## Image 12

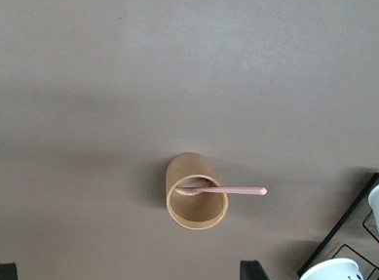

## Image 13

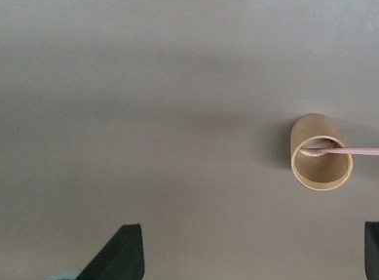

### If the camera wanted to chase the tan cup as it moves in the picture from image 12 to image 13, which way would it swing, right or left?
right

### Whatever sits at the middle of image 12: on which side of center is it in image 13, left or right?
right

